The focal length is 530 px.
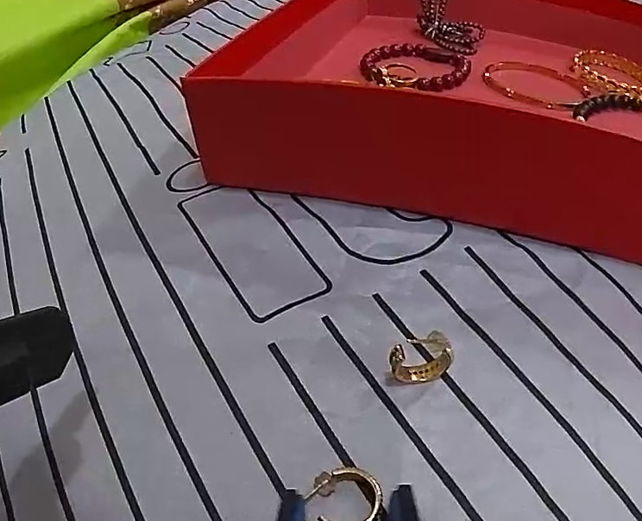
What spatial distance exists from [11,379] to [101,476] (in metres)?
0.045

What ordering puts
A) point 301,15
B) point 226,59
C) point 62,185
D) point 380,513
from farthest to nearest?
point 301,15, point 62,185, point 226,59, point 380,513

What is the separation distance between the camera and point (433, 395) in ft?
0.462

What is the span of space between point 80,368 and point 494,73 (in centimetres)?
26.4

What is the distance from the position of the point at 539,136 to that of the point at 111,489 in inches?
6.31

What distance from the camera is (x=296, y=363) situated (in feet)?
0.498

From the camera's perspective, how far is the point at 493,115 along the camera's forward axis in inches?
6.04

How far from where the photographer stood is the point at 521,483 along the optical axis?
120mm

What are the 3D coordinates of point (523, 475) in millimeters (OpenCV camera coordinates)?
(52, 53, 121)

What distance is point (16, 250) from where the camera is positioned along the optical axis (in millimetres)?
204

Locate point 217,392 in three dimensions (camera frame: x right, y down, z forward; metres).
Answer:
(-0.030, 0.037, 0.147)

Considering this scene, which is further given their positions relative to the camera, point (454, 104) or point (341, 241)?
point (341, 241)

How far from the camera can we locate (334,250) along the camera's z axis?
184mm

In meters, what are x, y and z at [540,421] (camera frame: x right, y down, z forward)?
(0.060, 0.042, 0.132)

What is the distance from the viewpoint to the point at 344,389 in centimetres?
14.4

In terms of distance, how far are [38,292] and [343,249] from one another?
11.5 centimetres

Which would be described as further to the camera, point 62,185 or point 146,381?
point 62,185

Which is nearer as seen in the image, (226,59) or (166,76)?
(226,59)

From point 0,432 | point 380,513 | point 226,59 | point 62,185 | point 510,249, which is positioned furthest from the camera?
point 62,185

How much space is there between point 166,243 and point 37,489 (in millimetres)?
100

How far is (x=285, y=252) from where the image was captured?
18.5 cm

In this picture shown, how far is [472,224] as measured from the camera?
18.8cm

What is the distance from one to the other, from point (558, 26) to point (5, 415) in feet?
1.267
